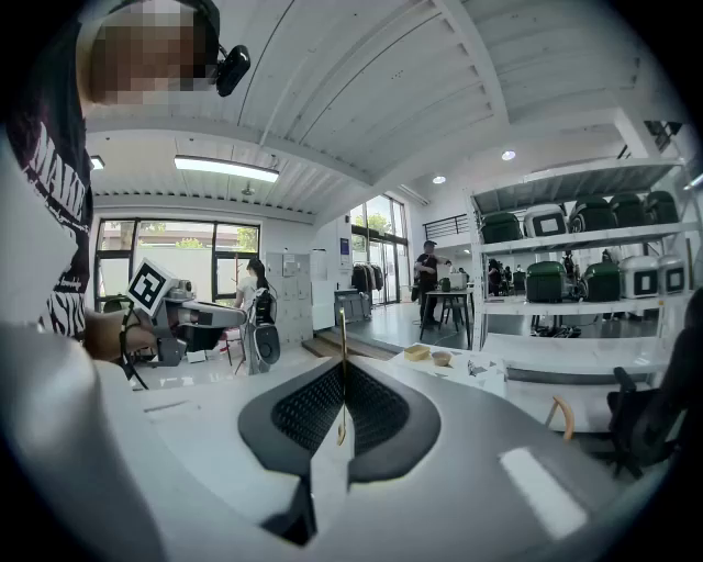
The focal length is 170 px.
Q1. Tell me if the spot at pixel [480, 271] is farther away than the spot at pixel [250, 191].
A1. No

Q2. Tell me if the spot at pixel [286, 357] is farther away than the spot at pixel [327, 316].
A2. No

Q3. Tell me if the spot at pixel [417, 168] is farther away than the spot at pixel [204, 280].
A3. No

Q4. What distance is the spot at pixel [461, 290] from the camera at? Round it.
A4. The camera is 8 feet from the spot at pixel [461, 290].

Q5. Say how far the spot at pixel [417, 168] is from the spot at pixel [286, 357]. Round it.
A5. ~11 feet

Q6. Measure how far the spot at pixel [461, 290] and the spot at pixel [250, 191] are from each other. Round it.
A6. About 11 feet.

